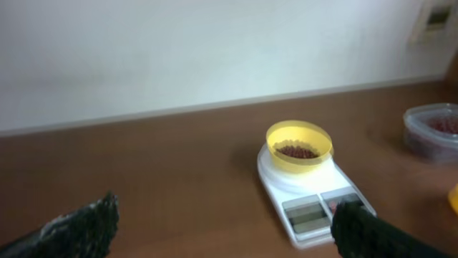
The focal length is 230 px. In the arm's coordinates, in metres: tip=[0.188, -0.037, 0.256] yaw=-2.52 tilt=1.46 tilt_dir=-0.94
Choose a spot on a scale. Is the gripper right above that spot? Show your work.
Scale: pixel (305, 194)
Going straight down, the gripper lands: below the image
Gap right in the image ≈ 0.129 m
Gap up in the image ≈ 0.224 m
Image right, in the arm's axes = (cos(yaw), sin(yaw)) = (cos(-2.52), sin(-2.52)) = (-0.813, -0.582)
Image up, in the arm's axes = (-sin(yaw), cos(yaw)) = (0.582, -0.813)
Move = gap right × image right + gap up × image up = 0.129 × (-0.813, -0.582) + 0.224 × (0.582, -0.813) = (0.025, -0.257) m
Target = tip + move = (0.188, -0.037) + (0.025, -0.257) = (0.213, -0.294) m
Distance to move = √(0.025² + (-0.257)²) = 0.258 m
Lined up (within 0.02 m)? 0.258 ≥ 0.02, so no
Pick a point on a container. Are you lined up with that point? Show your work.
Container: pixel (295, 132)
Going straight down, the gripper lands: below the image
Gap right in the image ≈ 0.130 m
Gap up in the image ≈ 0.343 m
Image right, in the arm's axes = (cos(yaw), sin(yaw)) = (cos(-2.52), sin(-2.52)) = (-0.813, -0.582)
Image up, in the arm's axes = (-sin(yaw), cos(yaw)) = (0.582, -0.813)
Move = gap right × image right + gap up × image up = 0.130 × (-0.813, -0.582) + 0.343 × (0.582, -0.813) = (0.094, -0.355) m
Target = tip + move = (0.188, -0.037) + (0.094, -0.355) = (0.282, -0.392) m
Distance to move = √(0.094² + (-0.355)²) = 0.367 m
Lined up (within 0.02 m)? 0.367 ≥ 0.02, so no
